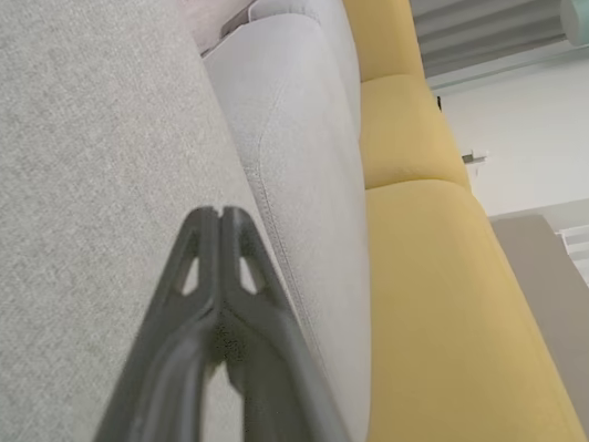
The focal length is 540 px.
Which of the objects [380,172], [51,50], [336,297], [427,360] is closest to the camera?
[51,50]

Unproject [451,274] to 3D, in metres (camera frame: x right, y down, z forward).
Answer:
(0.353, 0.119, 1.321)

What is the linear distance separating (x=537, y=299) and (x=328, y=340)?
110.5 centimetres

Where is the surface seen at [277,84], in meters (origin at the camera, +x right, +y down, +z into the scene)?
(-0.028, -0.219, 0.861)

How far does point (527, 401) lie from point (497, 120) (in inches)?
81.24

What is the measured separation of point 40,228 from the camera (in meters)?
0.164

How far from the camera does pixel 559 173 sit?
2191 mm

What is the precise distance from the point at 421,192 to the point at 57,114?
158.5cm

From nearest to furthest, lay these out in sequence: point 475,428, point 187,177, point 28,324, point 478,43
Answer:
point 28,324, point 187,177, point 475,428, point 478,43

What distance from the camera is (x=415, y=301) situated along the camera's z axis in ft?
4.116

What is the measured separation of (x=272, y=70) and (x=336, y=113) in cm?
30.7

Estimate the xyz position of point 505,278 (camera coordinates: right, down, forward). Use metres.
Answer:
(0.472, 0.128, 1.320)

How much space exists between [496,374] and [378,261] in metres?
0.450

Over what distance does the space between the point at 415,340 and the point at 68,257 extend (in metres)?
1.045

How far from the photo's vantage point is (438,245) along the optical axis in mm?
1429

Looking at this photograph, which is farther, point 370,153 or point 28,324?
point 370,153

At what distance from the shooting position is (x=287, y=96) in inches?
33.30

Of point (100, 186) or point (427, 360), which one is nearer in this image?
point (100, 186)

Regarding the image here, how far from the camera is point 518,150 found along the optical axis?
8.031 ft

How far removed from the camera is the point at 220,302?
0.079m

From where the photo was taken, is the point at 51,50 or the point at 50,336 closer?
the point at 50,336

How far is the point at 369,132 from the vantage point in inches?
85.09

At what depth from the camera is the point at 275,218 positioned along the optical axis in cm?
64.9
